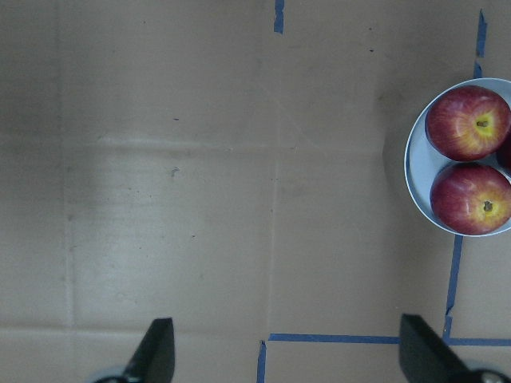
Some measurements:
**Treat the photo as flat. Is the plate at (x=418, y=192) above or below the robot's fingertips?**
The plate at (x=418, y=192) appears above the robot's fingertips in the photo.

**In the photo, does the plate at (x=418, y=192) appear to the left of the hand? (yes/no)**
No

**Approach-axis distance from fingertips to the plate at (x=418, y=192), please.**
0.283 m from the fingertips.

